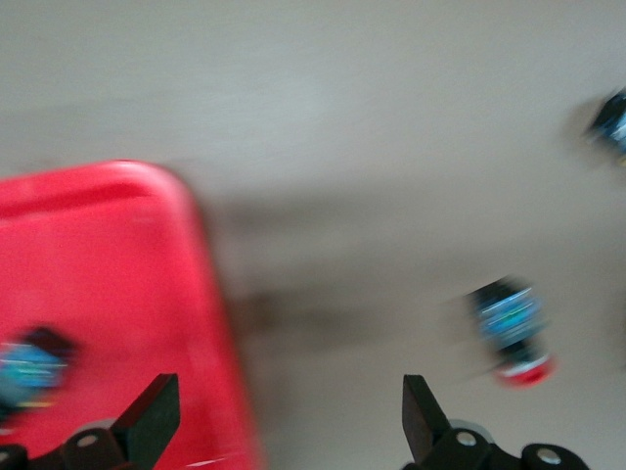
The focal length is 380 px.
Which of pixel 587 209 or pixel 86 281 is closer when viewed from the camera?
pixel 86 281

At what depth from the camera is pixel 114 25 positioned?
0.23 meters

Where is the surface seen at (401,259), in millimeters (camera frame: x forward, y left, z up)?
(286, -64, -16)

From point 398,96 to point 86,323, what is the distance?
268mm

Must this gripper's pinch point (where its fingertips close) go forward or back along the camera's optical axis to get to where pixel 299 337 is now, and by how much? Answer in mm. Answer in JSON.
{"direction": "forward", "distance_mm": 122}

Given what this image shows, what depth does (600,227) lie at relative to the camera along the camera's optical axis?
304 mm

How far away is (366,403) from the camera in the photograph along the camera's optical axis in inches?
12.03

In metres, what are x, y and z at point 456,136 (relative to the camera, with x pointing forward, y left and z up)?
(0.273, -0.101, 0.074)

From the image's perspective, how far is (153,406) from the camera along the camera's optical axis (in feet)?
0.41

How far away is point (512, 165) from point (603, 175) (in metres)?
0.08

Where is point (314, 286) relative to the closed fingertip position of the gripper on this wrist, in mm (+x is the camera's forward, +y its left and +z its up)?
(116, -9, 28)

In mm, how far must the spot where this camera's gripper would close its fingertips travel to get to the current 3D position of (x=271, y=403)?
147

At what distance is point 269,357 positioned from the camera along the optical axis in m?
0.29

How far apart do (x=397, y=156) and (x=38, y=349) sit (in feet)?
0.90

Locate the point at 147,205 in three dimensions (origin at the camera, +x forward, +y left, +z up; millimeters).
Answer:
(251, 112, 23)

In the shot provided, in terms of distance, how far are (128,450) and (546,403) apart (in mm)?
348

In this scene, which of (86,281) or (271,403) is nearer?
(86,281)

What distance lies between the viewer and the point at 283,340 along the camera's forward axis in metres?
0.28

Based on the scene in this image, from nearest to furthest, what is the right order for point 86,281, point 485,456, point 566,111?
1. point 485,456
2. point 86,281
3. point 566,111

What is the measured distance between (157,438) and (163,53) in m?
0.22

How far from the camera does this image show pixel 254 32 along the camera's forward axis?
24.3 centimetres

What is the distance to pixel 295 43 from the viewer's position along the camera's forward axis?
0.25m

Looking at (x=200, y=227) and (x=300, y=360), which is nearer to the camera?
(x=200, y=227)

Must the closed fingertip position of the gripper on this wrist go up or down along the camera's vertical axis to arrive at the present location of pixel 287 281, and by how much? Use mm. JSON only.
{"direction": "up", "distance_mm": 32}

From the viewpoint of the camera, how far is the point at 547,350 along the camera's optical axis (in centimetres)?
32.0

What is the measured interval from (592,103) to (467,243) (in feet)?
0.46

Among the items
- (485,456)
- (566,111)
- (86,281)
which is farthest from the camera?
(566,111)
